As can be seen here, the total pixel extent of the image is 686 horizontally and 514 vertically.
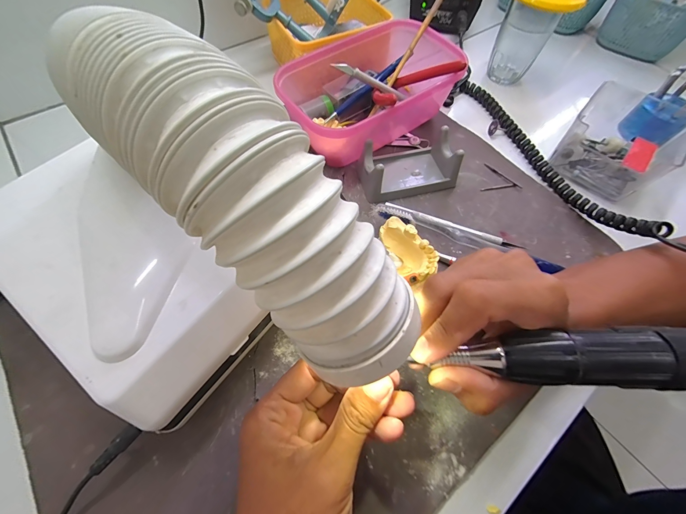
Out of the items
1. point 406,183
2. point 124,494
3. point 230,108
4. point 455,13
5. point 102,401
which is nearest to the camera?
point 230,108

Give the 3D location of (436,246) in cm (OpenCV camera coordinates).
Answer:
(8.9, -1.0, 27.6)

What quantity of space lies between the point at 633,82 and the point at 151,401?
2.480 feet

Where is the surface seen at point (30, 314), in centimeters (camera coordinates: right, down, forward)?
(-17.9, 3.3, 16.7)

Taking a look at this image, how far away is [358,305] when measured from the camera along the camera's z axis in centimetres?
11.4

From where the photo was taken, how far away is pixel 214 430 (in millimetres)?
200

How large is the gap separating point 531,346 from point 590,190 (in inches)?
10.79

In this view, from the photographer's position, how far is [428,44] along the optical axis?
1.106 feet

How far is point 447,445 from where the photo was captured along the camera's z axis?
0.655ft

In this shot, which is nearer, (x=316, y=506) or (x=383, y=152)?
(x=316, y=506)

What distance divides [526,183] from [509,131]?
0.081m

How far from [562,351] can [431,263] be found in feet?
0.329

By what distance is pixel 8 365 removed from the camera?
8.06 inches

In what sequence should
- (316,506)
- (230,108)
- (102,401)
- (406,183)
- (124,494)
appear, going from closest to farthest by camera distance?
(230,108) → (316,506) → (102,401) → (124,494) → (406,183)

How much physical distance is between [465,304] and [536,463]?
153 mm

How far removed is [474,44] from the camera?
51.9cm

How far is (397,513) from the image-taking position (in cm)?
18.2

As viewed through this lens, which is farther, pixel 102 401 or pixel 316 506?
pixel 102 401

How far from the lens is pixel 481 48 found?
51.6 cm

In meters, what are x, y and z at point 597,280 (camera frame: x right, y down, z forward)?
(0.192, 0.018, 0.220)

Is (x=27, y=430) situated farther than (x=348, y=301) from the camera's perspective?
Yes

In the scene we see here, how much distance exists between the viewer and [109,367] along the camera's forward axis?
15.5 centimetres

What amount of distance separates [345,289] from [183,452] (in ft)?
0.589
